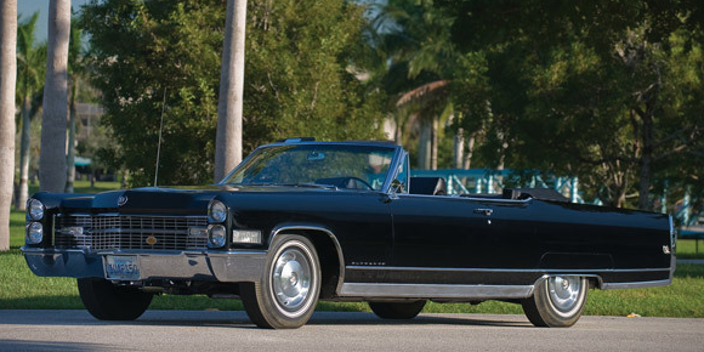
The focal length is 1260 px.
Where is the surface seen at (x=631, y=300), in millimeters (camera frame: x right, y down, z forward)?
(3640, 1619, 16443)

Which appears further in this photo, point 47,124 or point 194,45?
point 194,45

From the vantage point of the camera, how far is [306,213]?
384 inches

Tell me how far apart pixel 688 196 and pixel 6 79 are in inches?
1071

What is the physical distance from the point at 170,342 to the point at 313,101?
2257 centimetres

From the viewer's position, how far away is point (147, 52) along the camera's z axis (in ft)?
105

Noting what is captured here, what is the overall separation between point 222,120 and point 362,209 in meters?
11.8

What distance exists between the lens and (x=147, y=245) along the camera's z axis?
9616 mm

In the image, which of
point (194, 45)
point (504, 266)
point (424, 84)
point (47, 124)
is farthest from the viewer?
point (424, 84)

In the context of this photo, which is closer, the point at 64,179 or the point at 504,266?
the point at 504,266

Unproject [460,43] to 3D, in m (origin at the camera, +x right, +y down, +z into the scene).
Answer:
(2.21, -2.70, 25.70)

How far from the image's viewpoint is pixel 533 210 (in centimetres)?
1158

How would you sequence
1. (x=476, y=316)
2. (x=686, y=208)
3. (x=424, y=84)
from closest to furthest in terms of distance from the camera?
1. (x=476, y=316)
2. (x=686, y=208)
3. (x=424, y=84)

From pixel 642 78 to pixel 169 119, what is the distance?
38.5ft

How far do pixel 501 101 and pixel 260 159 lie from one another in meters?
22.5

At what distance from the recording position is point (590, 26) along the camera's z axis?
25205 mm

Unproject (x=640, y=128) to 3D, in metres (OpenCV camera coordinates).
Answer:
(7.97, -1.33, 34.94)

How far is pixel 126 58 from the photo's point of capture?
31789mm

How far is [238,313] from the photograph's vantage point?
12703 mm

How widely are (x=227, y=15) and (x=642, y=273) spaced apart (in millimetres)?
11391

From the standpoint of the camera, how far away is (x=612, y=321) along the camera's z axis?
43.3 feet

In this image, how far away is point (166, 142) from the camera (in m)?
31.0

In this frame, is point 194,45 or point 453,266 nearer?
point 453,266
